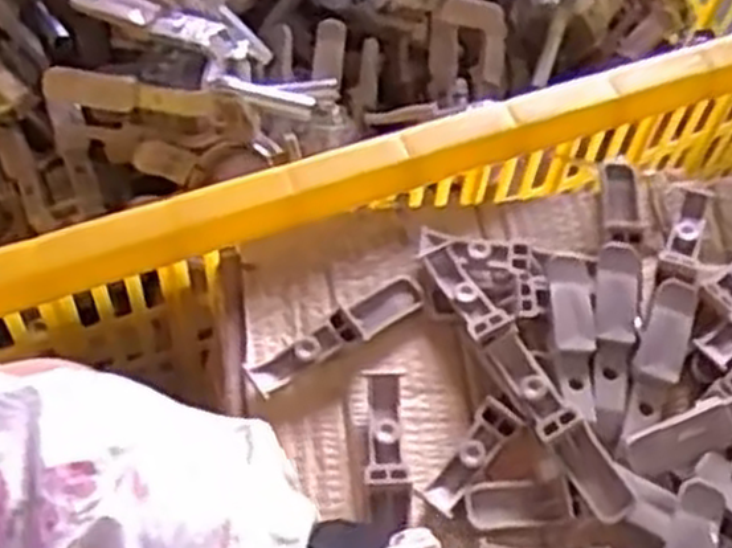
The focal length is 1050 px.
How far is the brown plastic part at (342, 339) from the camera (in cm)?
51.1
